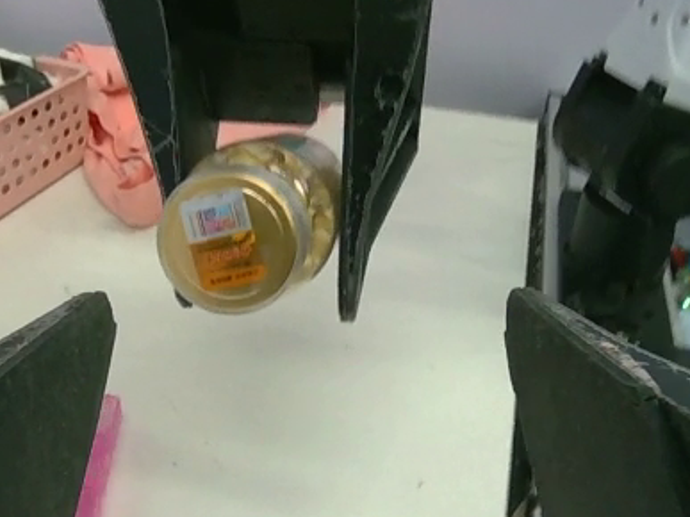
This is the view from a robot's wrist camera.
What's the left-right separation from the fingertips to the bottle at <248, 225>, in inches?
Maybe 0.6 inches to the left.
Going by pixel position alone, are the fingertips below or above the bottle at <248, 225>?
In the photo, the fingertips are below the bottle at <248, 225>.
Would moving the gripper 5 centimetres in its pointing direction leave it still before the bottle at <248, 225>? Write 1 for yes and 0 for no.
0
